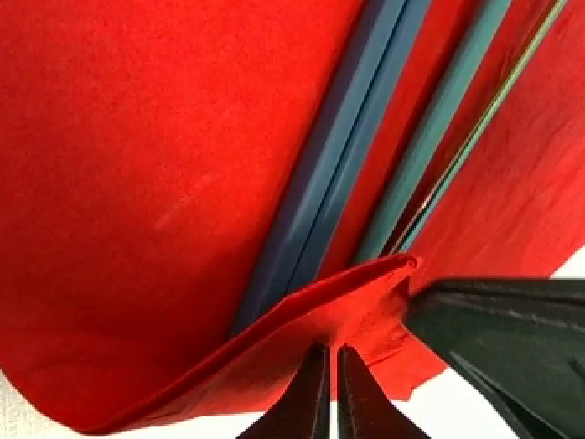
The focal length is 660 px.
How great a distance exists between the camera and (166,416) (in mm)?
130

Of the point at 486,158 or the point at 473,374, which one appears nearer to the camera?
the point at 473,374

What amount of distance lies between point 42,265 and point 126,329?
23mm

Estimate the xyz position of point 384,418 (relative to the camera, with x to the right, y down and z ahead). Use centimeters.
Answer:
(1.4, 3.1, 9.9)

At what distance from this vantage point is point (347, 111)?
0.14 meters

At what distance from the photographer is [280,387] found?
0.512 ft

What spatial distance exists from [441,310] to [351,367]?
0.03m

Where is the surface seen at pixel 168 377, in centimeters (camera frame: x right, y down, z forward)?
(-2.6, 3.3, 13.6)

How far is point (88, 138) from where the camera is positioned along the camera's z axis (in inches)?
4.17

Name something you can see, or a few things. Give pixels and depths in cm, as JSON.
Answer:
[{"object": "red napkin", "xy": [109, 98], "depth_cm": 10.6}, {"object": "paper napkin", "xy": [109, 131], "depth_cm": 10.8}]

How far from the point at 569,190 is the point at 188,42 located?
0.16 metres

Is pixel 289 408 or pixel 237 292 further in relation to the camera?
pixel 237 292

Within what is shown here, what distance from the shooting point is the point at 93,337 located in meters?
0.12

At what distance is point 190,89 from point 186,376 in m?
0.05

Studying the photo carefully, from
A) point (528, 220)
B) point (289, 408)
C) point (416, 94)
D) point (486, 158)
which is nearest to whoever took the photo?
point (289, 408)

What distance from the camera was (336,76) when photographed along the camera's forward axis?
13.6cm

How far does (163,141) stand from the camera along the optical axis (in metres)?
0.12

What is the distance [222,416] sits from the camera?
6.08 inches
